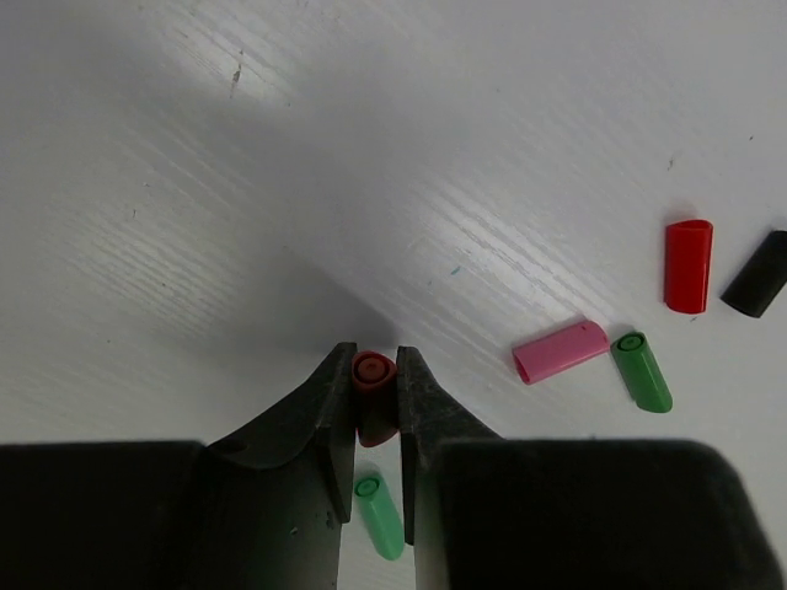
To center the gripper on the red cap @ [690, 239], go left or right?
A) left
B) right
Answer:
B) right
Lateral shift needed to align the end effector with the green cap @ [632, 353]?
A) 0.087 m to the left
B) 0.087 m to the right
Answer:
B) 0.087 m to the right
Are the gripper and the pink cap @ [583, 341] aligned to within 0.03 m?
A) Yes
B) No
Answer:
B) No
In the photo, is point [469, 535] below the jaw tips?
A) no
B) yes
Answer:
B) yes
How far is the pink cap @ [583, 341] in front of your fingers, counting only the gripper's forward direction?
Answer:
0.009 m
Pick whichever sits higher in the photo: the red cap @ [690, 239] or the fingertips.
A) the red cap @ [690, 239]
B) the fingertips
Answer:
A) the red cap @ [690, 239]
